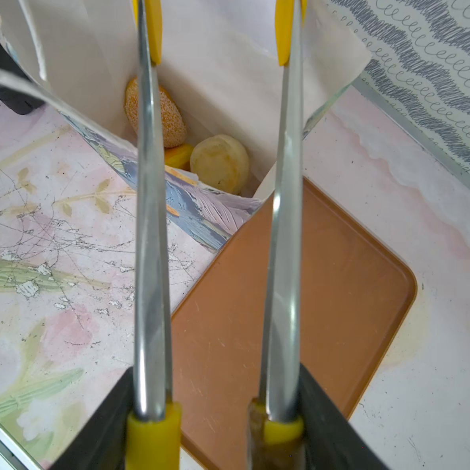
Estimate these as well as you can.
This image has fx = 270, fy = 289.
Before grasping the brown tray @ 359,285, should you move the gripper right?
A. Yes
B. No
A. Yes
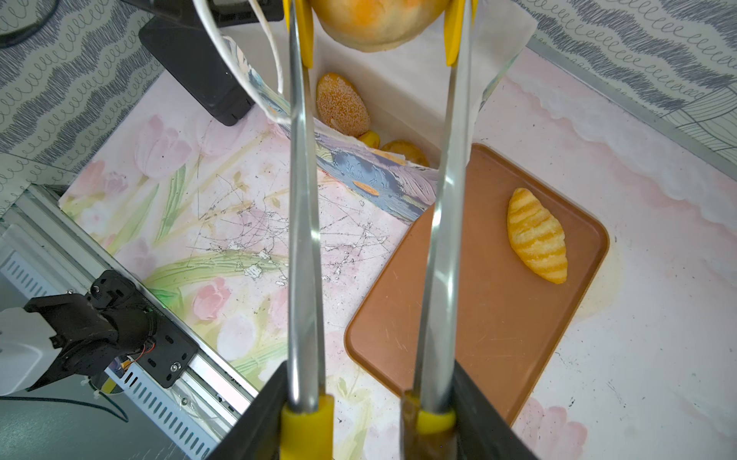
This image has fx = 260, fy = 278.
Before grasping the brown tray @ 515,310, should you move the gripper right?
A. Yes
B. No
A. Yes
